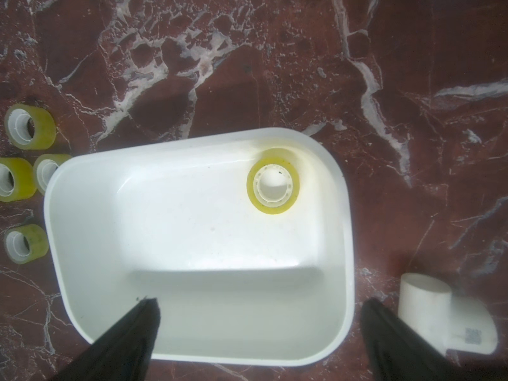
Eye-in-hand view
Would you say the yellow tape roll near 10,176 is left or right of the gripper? Left
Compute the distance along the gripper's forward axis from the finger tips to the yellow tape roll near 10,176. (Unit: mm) 178 mm
